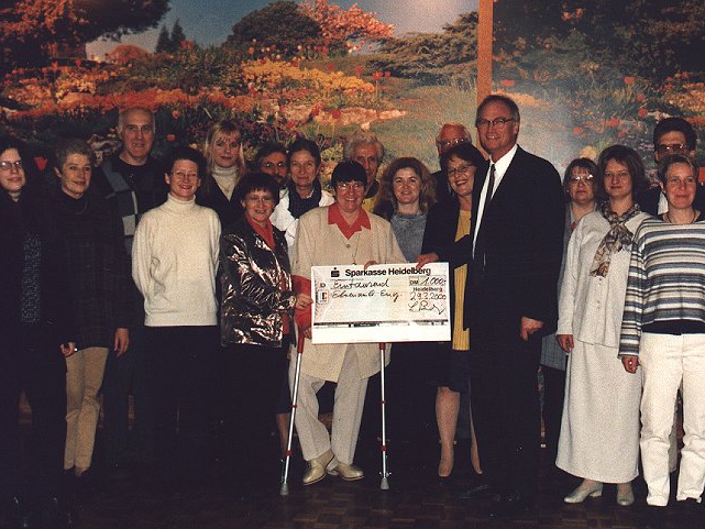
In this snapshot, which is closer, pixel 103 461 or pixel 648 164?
pixel 103 461

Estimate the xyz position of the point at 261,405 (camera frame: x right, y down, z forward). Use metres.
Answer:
(-0.52, 0.80, 5.04)

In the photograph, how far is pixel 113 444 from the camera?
5.46 meters

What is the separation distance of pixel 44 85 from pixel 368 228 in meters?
3.60

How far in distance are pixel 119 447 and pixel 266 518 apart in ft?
4.52

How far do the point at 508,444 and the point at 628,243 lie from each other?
1.21m

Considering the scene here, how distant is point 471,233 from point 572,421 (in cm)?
115

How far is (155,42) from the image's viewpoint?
7.27 meters

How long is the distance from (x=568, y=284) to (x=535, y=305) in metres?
0.43

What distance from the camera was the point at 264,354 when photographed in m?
4.98

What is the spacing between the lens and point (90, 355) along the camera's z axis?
5.04 m

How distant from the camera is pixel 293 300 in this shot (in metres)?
4.99

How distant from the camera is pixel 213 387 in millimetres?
5206

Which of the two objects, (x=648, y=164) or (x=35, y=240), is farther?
(x=648, y=164)

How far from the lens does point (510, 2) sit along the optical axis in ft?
22.0

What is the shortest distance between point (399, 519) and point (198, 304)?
162 centimetres

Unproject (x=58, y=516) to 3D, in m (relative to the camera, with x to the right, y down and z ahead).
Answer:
(-1.45, 1.24, 4.42)

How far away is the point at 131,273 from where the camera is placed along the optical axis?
5.17m

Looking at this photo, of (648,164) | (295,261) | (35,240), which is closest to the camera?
(35,240)

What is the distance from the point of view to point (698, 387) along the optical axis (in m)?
4.27

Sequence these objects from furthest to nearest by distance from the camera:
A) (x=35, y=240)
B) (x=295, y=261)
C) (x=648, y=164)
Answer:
(x=648, y=164) → (x=295, y=261) → (x=35, y=240)

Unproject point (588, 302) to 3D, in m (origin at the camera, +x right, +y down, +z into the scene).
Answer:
(1.24, 0.20, 4.61)
